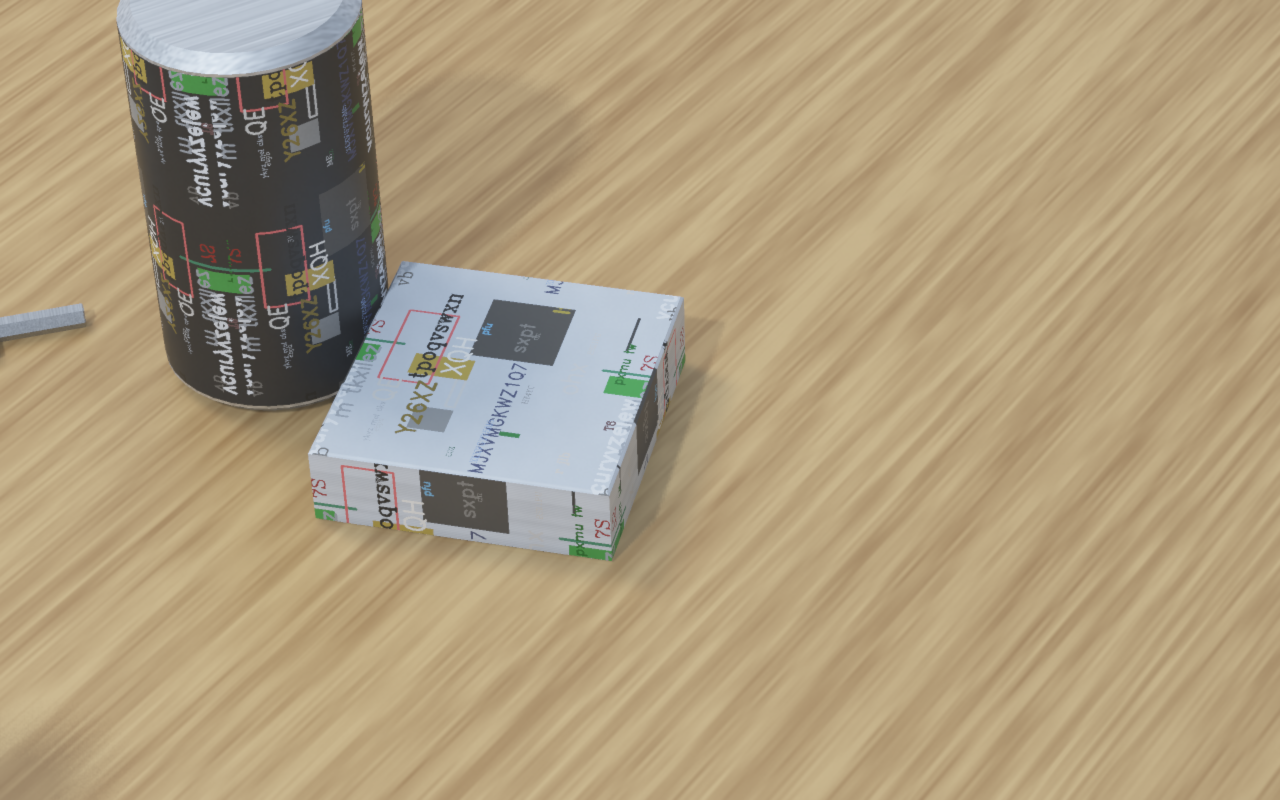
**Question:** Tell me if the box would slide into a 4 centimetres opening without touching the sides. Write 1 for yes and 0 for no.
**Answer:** 0

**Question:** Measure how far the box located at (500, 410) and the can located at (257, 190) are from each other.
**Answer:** Approximately 8.9 centimetres

